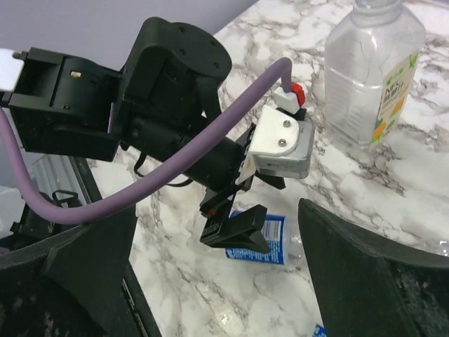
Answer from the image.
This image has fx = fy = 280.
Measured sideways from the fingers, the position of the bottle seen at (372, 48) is 147 millimetres to the right.
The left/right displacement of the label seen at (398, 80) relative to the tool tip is 188 millimetres to the right.
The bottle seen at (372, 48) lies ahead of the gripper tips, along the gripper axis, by 177 millimetres.
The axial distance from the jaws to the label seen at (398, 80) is 176 millimetres.
